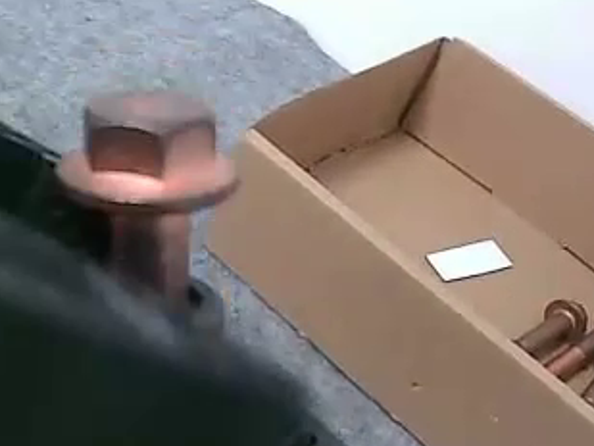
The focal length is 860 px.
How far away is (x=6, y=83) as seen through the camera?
0.427m

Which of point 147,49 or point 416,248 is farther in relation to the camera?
point 147,49

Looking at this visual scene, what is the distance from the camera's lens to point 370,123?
483 mm

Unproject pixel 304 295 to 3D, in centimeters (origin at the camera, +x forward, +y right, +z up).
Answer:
(37.0, 0.3, -3.1)

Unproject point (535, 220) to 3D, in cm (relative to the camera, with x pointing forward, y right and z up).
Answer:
(49.7, 13.1, 0.2)

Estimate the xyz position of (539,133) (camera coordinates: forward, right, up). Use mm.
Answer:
(477, 127, 47)

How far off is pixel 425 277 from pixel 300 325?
0.070 m

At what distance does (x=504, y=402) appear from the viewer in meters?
0.328

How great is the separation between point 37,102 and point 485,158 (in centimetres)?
24.8

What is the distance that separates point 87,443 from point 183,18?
47.9cm

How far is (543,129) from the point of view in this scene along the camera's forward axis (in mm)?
475

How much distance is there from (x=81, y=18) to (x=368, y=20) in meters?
0.176

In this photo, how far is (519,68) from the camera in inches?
19.68

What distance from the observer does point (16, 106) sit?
0.417 meters

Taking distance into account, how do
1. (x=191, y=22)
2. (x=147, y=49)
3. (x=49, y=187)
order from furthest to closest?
1. (x=191, y=22)
2. (x=147, y=49)
3. (x=49, y=187)

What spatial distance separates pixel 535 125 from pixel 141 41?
8.77 inches

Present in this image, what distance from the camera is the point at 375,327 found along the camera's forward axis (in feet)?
1.157

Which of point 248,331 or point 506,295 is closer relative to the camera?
point 248,331

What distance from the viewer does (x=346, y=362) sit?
0.370m

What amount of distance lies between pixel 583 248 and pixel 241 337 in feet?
0.708

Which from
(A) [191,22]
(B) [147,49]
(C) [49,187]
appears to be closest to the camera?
(C) [49,187]

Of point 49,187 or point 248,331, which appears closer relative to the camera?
point 49,187

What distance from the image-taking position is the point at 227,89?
493 mm
